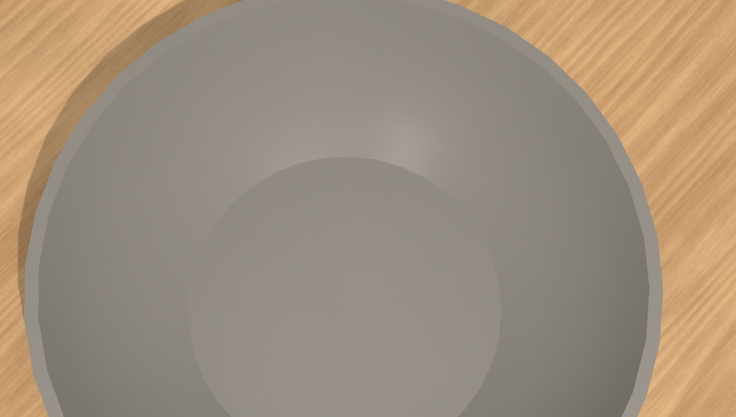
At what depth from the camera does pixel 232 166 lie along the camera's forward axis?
0.332 metres

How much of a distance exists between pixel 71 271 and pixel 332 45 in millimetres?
80

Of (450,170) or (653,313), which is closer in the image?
(653,313)

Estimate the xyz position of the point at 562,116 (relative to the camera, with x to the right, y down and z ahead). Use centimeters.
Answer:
(4.5, -2.1, 31.4)

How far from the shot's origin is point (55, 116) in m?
0.343

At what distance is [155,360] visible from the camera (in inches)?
12.49

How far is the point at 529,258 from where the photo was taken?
1.068ft

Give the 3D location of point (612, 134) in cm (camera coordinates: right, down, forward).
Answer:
(5.5, -1.7, 30.7)

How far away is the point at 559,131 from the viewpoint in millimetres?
316

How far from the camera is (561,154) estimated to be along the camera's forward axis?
317 mm

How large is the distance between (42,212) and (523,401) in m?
0.116

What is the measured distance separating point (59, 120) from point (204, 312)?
0.206 feet

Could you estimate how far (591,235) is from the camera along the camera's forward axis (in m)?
0.314

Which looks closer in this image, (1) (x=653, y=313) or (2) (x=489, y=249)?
(1) (x=653, y=313)

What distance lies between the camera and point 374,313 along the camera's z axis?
1.072 ft

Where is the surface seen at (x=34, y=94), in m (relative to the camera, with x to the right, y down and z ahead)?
(-0.084, -0.029, 0.345)

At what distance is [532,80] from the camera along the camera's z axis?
0.315m

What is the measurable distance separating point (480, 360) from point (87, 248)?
9.5cm

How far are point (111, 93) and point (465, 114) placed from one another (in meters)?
0.084
